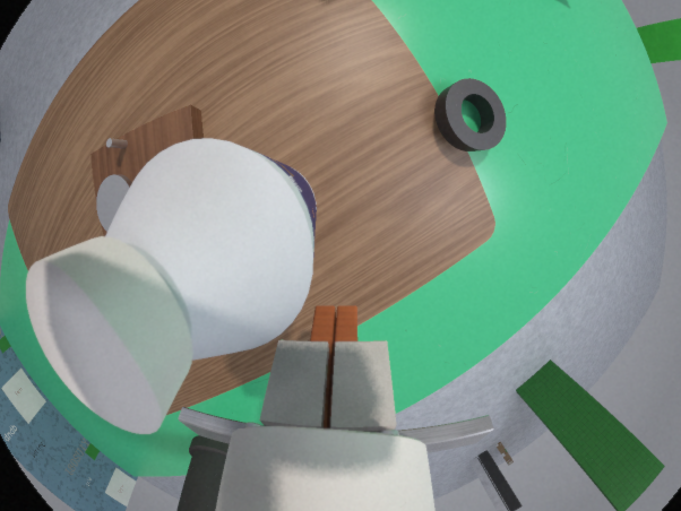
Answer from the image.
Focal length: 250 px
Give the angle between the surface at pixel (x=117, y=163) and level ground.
about 0°

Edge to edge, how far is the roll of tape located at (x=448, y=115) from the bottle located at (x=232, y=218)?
about 109 mm

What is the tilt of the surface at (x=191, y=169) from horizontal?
about 57°

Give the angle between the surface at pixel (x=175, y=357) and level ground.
about 90°

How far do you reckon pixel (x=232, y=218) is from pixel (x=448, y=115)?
about 167 mm

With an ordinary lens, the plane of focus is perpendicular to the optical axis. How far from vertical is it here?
about 72°

